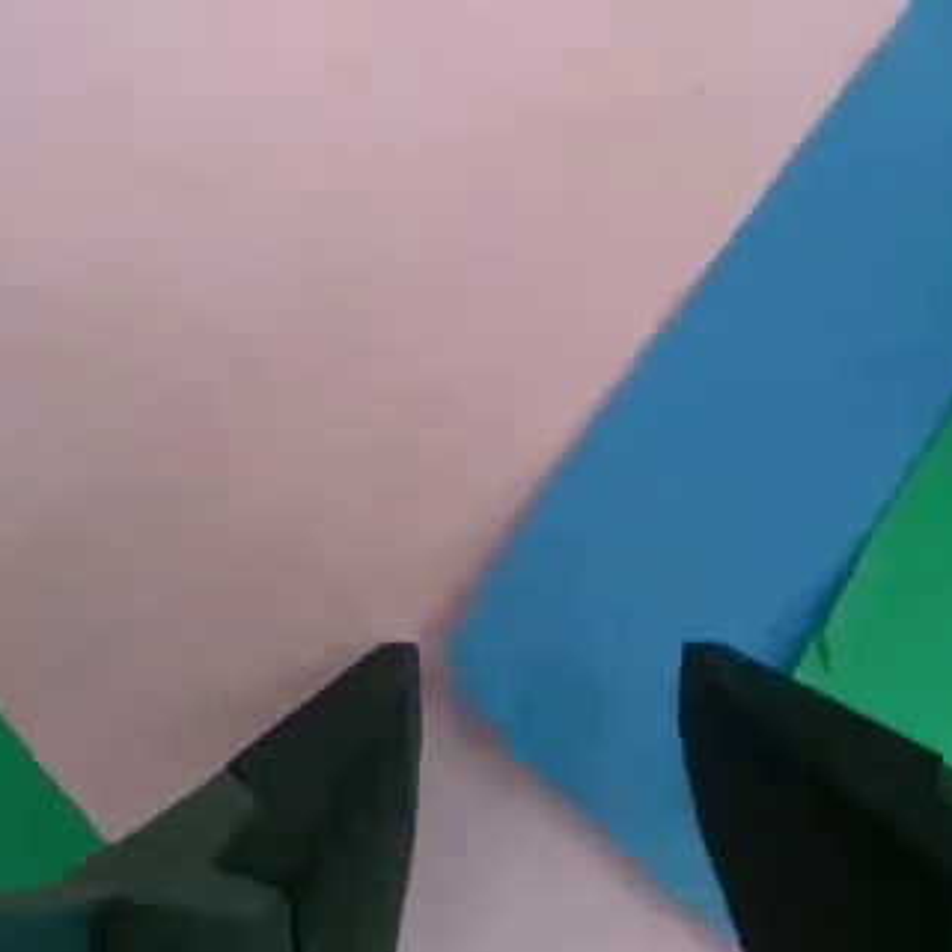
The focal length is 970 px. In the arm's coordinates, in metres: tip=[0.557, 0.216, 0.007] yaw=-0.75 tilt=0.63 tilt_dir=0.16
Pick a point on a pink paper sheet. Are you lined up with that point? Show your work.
Pink paper sheet: at (171, 331)
Spot straight below the gripper: (518, 699)
Error right in the image: about -0.044 m
Error up in the image: about 0.038 m
Image right, in the arm's axes = (cos(yaw), sin(yaw)) = (cos(-0.75), sin(-0.75)) = (0.732, -0.682)
Image up, in the arm's axes = (-sin(yaw), cos(yaw)) = (0.682, 0.732)
Move = error right * image right + error up * image up = -0.044 * (0.732, -0.682) + 0.038 * (0.682, 0.732) = (-0.006, 0.058) m
Goal = tip + move = (0.557, 0.216) + (-0.006, 0.058) = (0.551, 0.274) m
Length of the move = sqrt((-0.006)^2 + 0.058^2) = 0.058 m
Lined up (within 0.02 m)? 0.058 >= 0.02, so no
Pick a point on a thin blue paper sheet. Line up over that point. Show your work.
Thin blue paper sheet: at (822, 474)
Spot straight below the gripper: (518, 699)
Error right in the image: about 0.051 m
Error up in the image: about 0.032 m
Image right, in the arm's axes = (cos(yaw), sin(yaw)) = (cos(-0.75), sin(-0.75)) = (0.732, -0.682)
Image up, in the arm's axes = (-sin(yaw), cos(yaw)) = (0.682, 0.732)
Move = error right * image right + error up * image up = 0.051 * (0.732, -0.682) + 0.032 * (0.682, 0.732) = (0.059, -0.011) m
Goal = tip + move = (0.557, 0.216) + (0.059, -0.011) = (0.616, 0.205) m
Length of the move = sqrt(0.059^2 + (-0.011)^2) = 0.060 m
Lined up already (within 0.02 m)? 0.060 >= 0.02, so no
